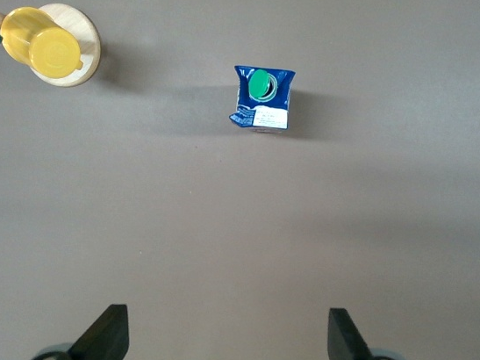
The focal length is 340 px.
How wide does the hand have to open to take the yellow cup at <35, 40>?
66 mm.
